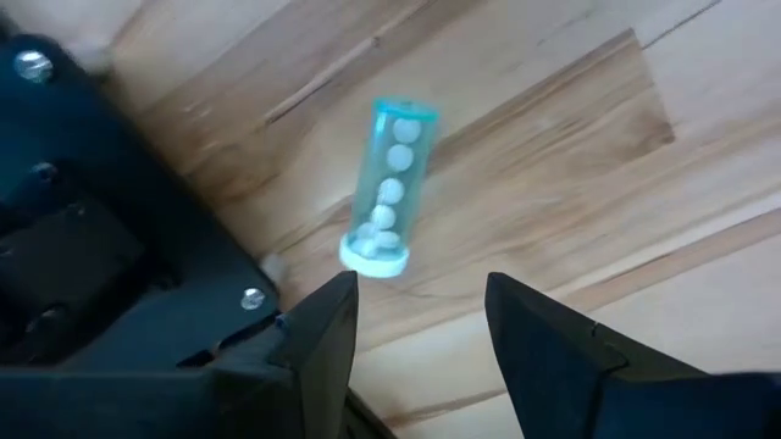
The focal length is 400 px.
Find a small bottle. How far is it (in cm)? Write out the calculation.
Pixel: (372, 248)
Edge pixels: (368, 276), (410, 102)
Span in pixels = sqrt((410 - 368)^2 + (276 - 102)^2) = 179 px
Actual span ≈ 6.8 cm
Distance = focal length * actual span / span in pixels = 400 * 6.8 / 179 = 15.2 cm
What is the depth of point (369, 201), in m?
0.16
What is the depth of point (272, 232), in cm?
17.7
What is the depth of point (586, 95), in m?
0.14
